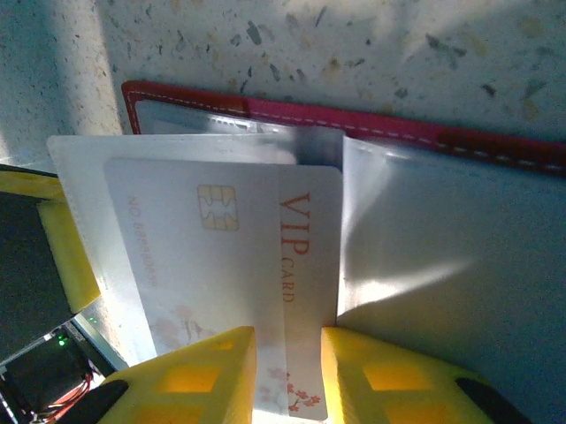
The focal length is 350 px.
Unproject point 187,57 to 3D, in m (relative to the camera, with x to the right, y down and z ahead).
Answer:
(-0.026, -0.042, 0.091)

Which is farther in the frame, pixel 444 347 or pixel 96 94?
pixel 96 94

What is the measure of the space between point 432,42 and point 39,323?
12.2cm

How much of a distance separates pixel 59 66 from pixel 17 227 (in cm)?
8.6

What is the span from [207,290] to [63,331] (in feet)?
1.272

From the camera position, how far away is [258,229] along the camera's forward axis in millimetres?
84

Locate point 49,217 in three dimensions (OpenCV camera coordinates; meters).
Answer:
(-0.066, 0.001, 0.096)

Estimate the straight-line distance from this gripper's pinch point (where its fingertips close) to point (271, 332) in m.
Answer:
0.007

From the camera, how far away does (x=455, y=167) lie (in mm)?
59

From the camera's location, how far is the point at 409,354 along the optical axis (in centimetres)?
7.2

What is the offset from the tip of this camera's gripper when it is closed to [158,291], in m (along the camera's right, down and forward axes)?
(-0.040, -0.011, 0.013)

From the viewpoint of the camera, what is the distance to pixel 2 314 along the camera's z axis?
3.83 inches

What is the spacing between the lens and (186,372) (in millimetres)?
70

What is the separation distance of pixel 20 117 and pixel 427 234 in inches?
9.63

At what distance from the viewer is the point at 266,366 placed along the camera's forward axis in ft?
0.348

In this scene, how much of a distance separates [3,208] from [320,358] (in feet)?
0.314

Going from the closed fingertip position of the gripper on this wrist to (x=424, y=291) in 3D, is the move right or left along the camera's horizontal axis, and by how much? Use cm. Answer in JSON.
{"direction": "right", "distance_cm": 2.8}

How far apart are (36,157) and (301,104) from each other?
8.72 inches

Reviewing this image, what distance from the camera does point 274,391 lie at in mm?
110

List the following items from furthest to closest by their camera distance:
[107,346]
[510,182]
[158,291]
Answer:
1. [107,346]
2. [158,291]
3. [510,182]

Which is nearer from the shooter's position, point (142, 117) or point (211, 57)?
point (211, 57)

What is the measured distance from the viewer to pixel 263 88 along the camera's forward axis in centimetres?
7.9

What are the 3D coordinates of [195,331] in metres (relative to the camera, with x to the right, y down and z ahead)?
(-0.028, 0.037, 0.110)

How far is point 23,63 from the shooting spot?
17.0cm

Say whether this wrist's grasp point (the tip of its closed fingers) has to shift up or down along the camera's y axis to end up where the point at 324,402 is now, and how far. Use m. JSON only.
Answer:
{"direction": "down", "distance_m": 0.023}

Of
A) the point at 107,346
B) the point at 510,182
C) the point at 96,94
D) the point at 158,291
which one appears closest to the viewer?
the point at 510,182
